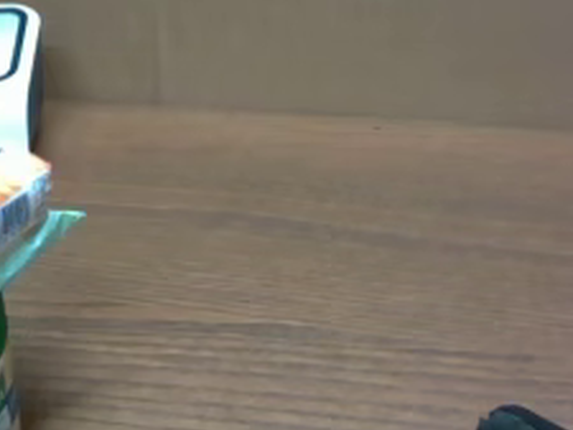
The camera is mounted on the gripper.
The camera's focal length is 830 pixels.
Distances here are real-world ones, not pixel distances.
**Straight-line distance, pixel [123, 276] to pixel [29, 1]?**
roughly 28.6 cm

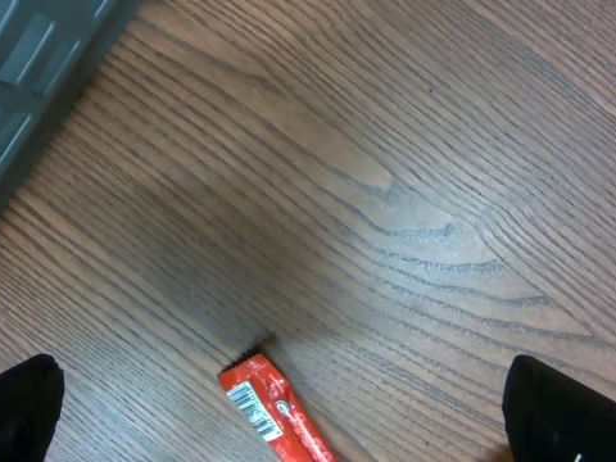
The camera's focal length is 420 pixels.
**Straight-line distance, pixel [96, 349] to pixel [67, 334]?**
roughly 1.8 cm

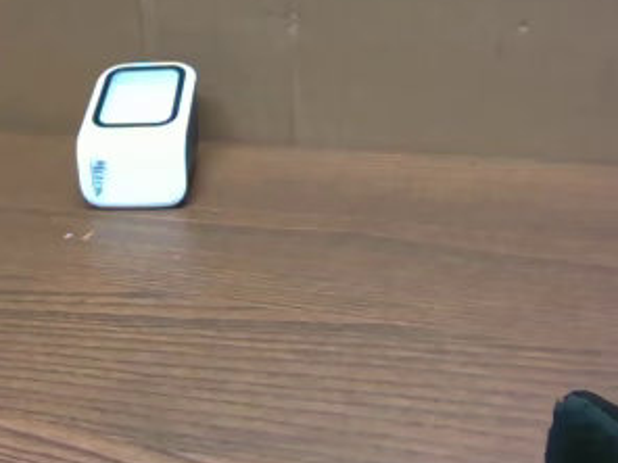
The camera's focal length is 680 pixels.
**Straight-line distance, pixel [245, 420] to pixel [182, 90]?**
roughly 31.1 cm

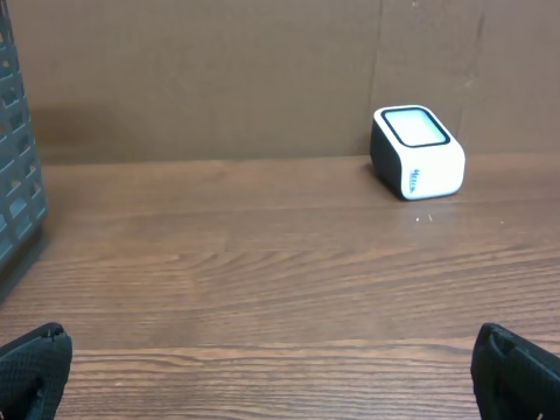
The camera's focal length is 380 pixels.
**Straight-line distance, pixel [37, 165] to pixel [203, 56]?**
roughly 28.7 cm

